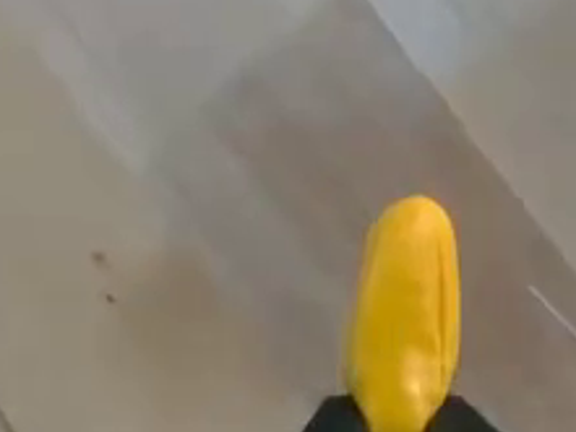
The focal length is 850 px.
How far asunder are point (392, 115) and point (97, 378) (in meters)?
0.063

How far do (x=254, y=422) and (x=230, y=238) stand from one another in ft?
0.098

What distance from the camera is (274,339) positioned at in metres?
0.130

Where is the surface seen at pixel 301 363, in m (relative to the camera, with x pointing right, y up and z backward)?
(0.002, -0.023, -0.130)

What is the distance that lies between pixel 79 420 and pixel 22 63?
5.7cm

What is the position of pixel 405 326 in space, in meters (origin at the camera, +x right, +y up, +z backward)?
(0.015, -0.014, -0.104)

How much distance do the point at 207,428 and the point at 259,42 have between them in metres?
0.060

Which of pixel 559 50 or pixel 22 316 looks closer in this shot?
pixel 559 50

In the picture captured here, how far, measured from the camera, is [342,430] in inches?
3.60

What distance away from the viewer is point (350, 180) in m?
0.125

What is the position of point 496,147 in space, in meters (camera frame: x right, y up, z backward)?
(0.029, 0.010, -0.120)

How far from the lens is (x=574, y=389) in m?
0.122

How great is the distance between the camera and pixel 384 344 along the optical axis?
0.339 feet

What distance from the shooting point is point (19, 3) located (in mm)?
132

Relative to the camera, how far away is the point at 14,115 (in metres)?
0.135

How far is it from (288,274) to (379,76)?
3.2 centimetres

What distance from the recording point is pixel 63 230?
13.5cm

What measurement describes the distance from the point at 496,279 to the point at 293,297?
0.030 meters

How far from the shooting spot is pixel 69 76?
13.2 centimetres
